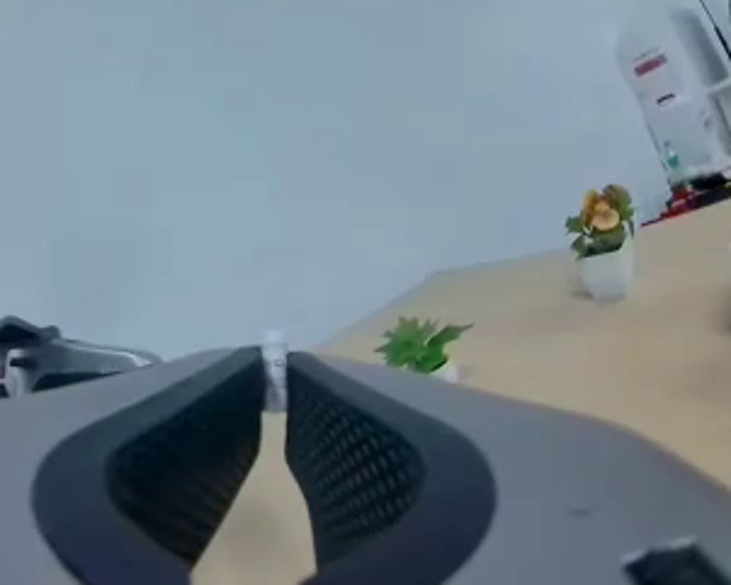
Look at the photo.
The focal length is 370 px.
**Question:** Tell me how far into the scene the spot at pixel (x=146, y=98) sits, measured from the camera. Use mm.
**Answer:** About 802 millimetres from the camera.

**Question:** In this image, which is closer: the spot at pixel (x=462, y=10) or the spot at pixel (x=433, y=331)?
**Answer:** That would be the spot at pixel (x=433, y=331).

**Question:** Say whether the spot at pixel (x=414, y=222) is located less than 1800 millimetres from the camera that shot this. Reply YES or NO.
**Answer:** YES

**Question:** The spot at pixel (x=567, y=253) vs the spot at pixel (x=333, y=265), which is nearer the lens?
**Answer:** The spot at pixel (x=567, y=253), I think.

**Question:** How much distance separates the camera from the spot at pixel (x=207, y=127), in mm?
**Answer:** That's 883 millimetres.

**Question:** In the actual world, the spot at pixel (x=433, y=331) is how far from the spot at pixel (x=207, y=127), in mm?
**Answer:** Just about 834 millimetres.

